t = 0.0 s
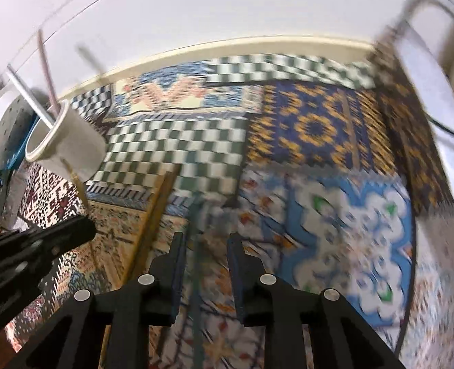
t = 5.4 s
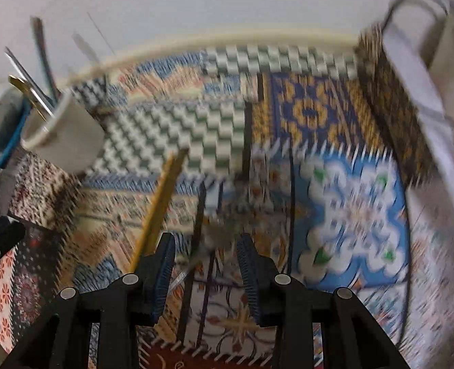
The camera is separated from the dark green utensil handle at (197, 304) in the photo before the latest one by 15.6 centimetres.
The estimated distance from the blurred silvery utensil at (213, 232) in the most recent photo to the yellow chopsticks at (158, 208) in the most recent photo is 6.0 centimetres.
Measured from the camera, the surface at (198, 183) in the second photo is 20.5 centimetres away.
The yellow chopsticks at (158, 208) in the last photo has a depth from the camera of 19.9 centimetres.
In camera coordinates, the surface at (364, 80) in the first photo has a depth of 20.1 centimetres.
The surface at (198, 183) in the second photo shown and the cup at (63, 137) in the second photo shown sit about 16.5 centimetres from each other.
